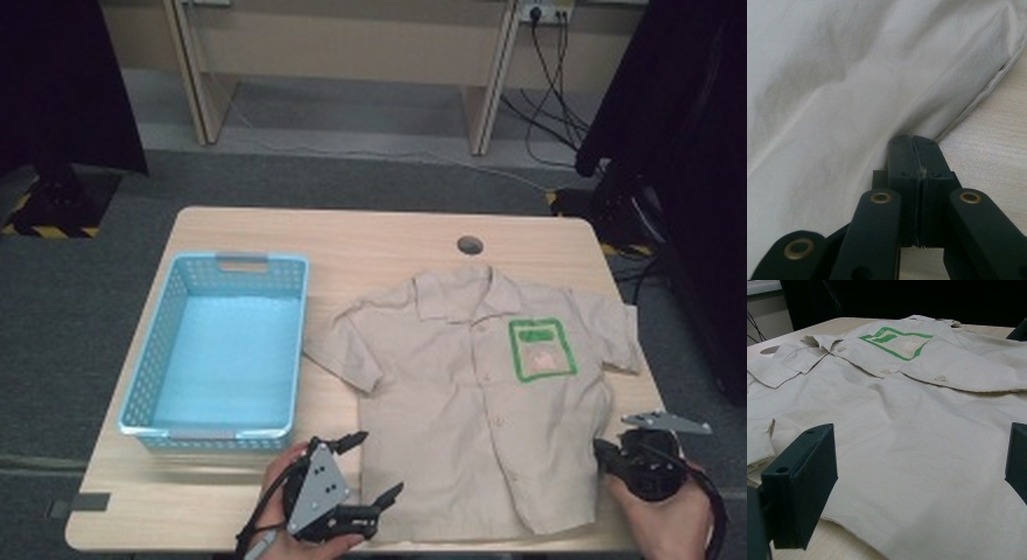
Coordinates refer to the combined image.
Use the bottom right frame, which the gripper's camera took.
Quick one: pixel <798, 422> or pixel <888, 486>, which is farther out from the camera?
=> pixel <798, 422>
How far from the camera would you say the shirt at <916, 397> is? Report lengths in mm. Digits only.
=> 268
Depth to pixel <767, 347>, please. Report lengths in mm. Digits only.
=> 506
Estimate how far the shirt at <916, 397> lies from pixel <967, 400> in the physical scene. Report lengths in mm. Digits only.
=> 52
If I drew a straight line from pixel <942, 420> to pixel <767, 347>, how long would it be? Report lengths in mm. Digits only.
=> 422
Is distance camera to pixel <942, 420> smaller than 500 millimeters?
=> yes
Calculate the distance from pixel <798, 422> to pixel <888, 486>. Report lengths in mm. Digits only.
=> 126
Camera distance of pixel <843, 436>? Report lengths in mm. Digits only.
=> 226
